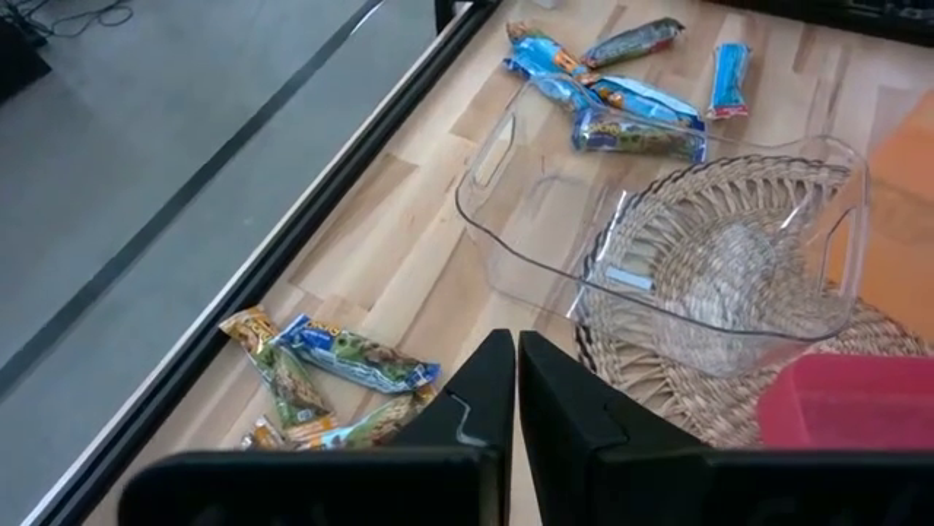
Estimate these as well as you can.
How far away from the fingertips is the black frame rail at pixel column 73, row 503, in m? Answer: 0.403
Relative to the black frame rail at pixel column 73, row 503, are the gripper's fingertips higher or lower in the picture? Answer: higher
